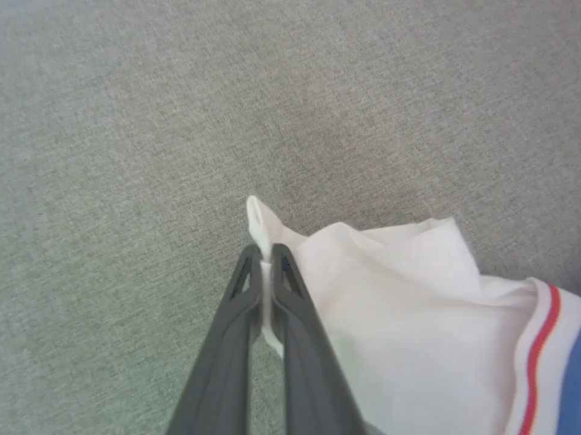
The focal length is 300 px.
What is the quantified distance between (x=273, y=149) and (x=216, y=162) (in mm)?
26

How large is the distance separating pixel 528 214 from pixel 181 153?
0.542 ft

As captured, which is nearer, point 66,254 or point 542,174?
point 66,254

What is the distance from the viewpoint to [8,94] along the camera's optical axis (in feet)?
0.428

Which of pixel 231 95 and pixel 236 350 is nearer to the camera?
pixel 236 350

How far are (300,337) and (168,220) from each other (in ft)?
0.271

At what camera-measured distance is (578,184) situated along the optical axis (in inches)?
6.02

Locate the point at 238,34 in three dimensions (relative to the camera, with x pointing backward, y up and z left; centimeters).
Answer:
(-15.1, 9.6, 2.7)

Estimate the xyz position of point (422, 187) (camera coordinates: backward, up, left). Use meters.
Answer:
(-0.140, 0.014, -0.061)

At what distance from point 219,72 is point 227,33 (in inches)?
0.98

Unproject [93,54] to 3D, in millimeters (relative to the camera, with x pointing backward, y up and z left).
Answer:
(-140, 81, 98)

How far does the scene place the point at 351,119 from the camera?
0.144 meters

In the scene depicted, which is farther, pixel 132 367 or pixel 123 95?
pixel 123 95

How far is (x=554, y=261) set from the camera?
0.142 m

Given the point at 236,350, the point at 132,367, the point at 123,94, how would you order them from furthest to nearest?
the point at 123,94 → the point at 132,367 → the point at 236,350

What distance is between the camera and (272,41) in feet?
0.497

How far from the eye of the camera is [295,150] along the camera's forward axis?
0.137 m

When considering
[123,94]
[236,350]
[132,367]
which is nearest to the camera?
[236,350]

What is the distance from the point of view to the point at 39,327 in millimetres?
110

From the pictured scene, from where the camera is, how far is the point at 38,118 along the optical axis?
12.9cm

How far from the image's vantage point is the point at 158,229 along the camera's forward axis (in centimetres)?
12.3

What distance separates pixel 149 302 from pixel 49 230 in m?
0.053

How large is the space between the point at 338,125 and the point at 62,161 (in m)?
0.126
